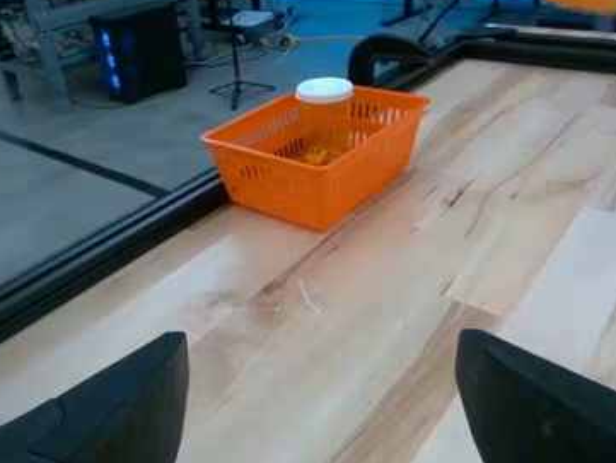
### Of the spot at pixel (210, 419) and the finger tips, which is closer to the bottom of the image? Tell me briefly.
The spot at pixel (210, 419) is nearer the bottom of the image than the finger tips.

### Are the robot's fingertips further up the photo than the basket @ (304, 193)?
No.

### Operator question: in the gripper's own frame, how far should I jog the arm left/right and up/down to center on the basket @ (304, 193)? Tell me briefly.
Move 0.007 m to the right and 0.029 m down.

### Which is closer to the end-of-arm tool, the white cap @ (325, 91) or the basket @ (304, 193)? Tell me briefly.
The basket.

